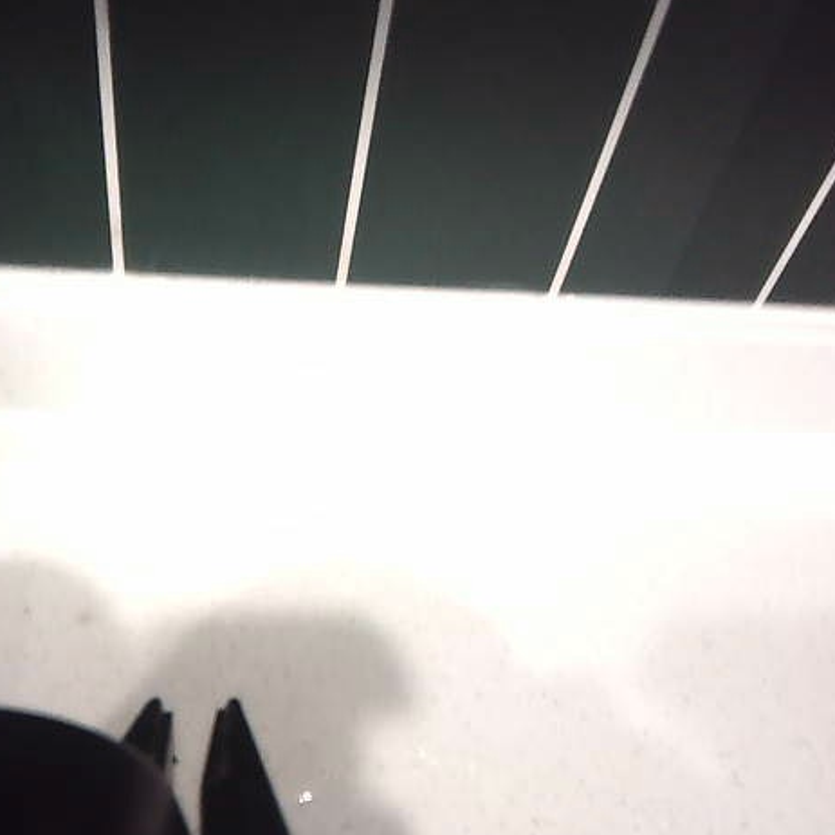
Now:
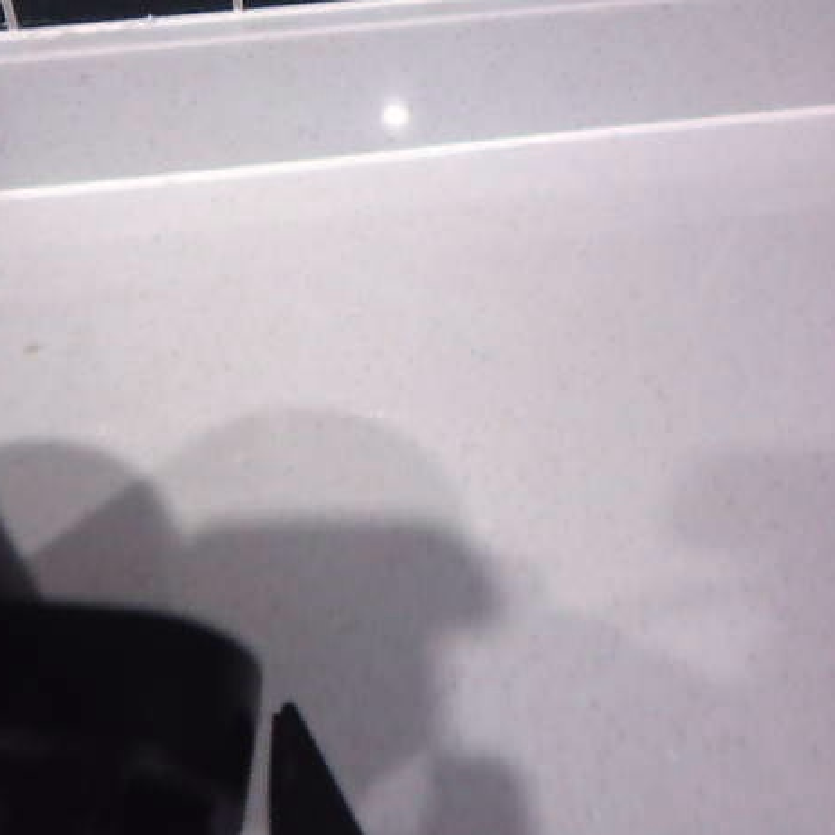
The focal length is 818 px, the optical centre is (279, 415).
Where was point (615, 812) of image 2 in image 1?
out of view
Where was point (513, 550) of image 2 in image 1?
out of view
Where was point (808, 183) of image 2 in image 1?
out of view
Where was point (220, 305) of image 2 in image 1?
[288, 575]
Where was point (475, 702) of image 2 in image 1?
out of view
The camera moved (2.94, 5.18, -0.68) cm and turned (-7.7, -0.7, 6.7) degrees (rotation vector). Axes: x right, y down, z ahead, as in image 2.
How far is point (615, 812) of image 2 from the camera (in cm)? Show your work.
Same point in image 1: out of view, so can't triangulate
Depth ≈ 17.3 cm
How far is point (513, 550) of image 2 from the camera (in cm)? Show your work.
Same point in image 1: out of view, so can't triangulate
Depth ≈ 21.3 cm
